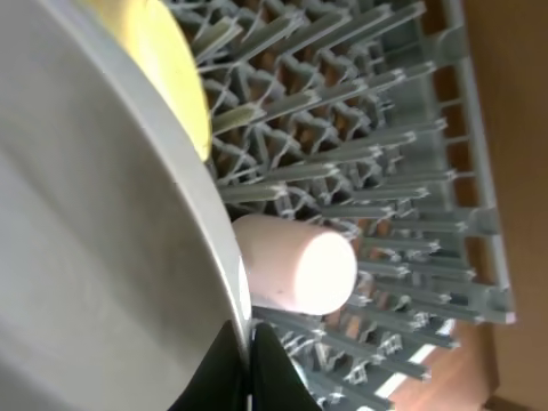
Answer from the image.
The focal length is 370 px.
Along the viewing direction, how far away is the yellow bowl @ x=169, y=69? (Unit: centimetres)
21.2
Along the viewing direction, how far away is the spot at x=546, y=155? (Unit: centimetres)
41.8
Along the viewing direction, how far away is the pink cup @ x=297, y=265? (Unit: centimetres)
23.6
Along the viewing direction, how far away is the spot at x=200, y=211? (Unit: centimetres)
7.9
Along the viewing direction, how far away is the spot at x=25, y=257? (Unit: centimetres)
11.6
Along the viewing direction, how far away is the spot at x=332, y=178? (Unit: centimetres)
37.8
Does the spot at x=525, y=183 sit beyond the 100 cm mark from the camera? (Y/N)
N.
